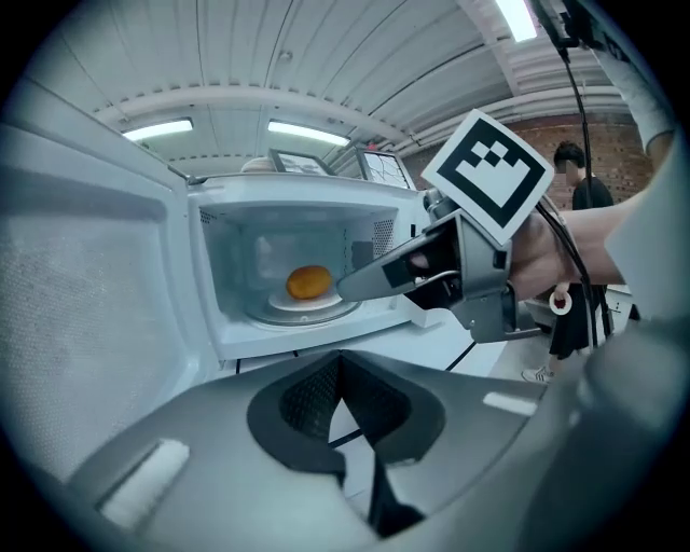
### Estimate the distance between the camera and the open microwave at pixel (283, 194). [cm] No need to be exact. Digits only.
18

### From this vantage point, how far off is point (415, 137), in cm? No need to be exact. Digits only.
196

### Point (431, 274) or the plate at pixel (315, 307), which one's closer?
point (431, 274)

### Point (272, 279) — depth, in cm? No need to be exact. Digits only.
44

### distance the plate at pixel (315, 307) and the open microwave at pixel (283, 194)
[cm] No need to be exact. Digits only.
19

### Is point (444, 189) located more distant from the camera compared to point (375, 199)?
No

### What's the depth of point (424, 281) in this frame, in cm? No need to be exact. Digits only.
12

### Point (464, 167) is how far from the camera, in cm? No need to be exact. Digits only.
7

